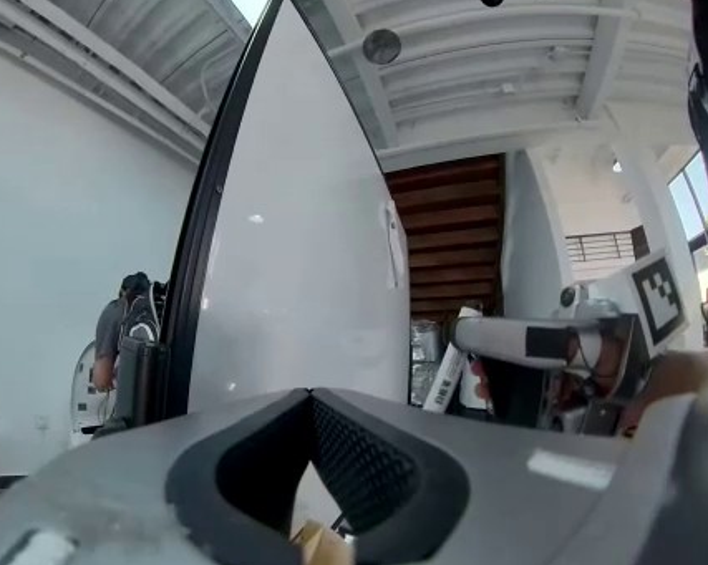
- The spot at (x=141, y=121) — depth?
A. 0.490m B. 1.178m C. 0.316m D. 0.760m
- B. 1.178m
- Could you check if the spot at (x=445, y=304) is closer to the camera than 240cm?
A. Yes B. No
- B. No
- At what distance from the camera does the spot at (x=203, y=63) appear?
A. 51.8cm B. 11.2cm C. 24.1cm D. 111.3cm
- D. 111.3cm
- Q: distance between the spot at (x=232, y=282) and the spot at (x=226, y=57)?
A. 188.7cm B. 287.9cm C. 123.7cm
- A. 188.7cm
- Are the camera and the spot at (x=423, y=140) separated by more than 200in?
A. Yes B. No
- B. No
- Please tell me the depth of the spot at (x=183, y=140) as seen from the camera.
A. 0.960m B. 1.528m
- B. 1.528m
